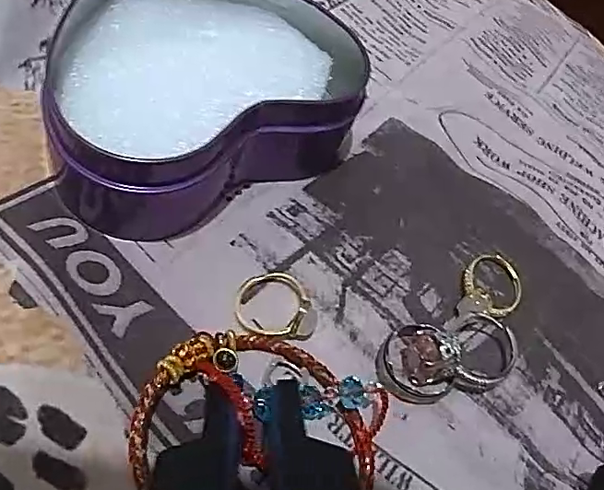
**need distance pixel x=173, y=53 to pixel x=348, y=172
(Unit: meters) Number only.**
0.068

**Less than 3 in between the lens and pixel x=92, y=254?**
No.

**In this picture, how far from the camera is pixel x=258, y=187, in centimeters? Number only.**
17.5

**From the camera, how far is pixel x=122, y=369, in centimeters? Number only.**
12.6

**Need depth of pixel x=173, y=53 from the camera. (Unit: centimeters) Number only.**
16.4

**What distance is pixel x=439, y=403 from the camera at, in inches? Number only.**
5.4

